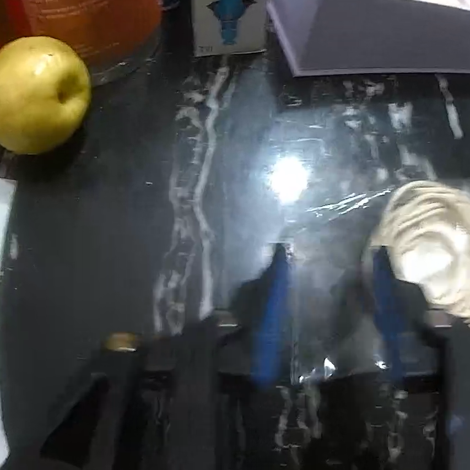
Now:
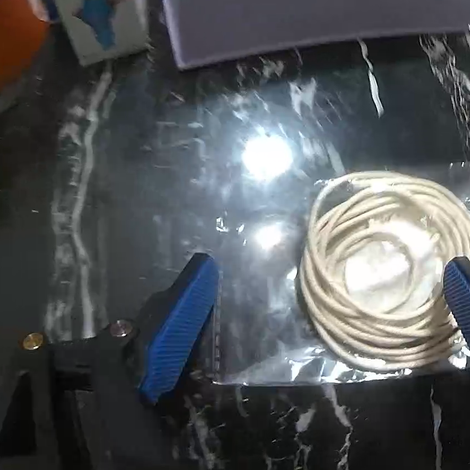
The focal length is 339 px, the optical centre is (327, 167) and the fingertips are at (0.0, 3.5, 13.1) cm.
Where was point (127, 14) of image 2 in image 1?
[255, 16]
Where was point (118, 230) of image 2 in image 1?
[246, 209]
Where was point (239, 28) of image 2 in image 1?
[354, 49]
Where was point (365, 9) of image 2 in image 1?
[445, 48]
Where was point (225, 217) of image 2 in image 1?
[345, 208]
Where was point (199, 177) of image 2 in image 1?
[322, 171]
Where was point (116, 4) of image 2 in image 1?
[249, 5]
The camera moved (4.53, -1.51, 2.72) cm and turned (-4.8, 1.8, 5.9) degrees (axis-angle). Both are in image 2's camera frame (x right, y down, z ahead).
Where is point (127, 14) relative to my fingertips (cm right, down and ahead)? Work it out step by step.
In image 1: (255, 16)
Lens distortion: too large to triangulate
Depth by eye ≈ 13.3 cm
Right of the camera ≈ -9.8 cm
Down from the camera ≈ -7.5 cm
Offset = (right, down, depth) - fingertips = (-9.8, -7.5, 13.3) - (0.0, 3.5, 13.1) = (-9.8, -11.0, 0.2) cm
Between the fingers? no
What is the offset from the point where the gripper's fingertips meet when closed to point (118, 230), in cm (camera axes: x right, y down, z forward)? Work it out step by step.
In image 1: (246, 209)
Lens distortion: too large to triangulate
Depth by eye ≈ 11.6 cm
Right of the camera ≈ -8.4 cm
Down from the camera ≈ 2.6 cm
Offset = (right, down, depth) - fingertips = (-8.4, 2.6, 11.6) - (0.0, 3.5, 13.1) = (-8.4, -0.9, -1.5) cm
Between the fingers? no
